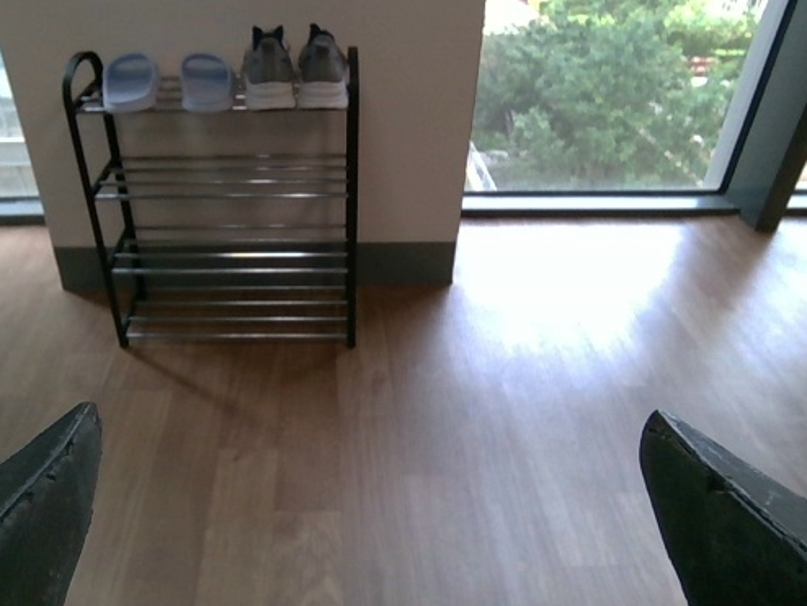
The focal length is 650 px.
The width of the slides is 10 cm.
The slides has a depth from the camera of 119 cm.
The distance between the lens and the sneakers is 118 cm.
